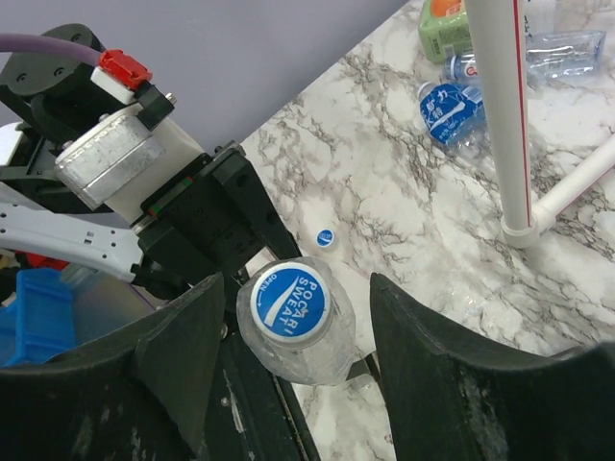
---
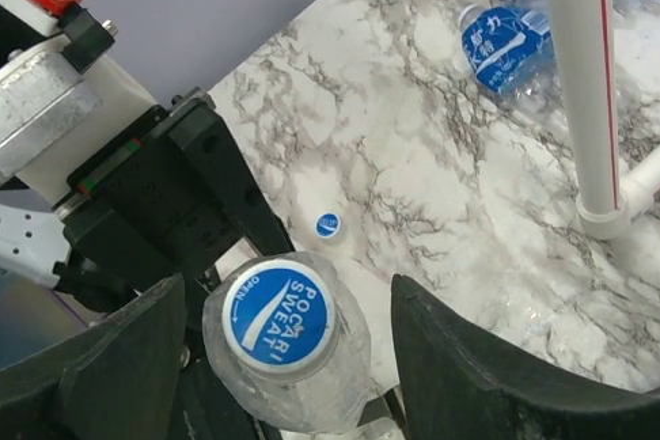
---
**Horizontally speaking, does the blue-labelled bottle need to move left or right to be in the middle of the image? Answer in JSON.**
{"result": "left"}

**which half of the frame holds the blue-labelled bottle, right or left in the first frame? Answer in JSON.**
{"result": "right"}

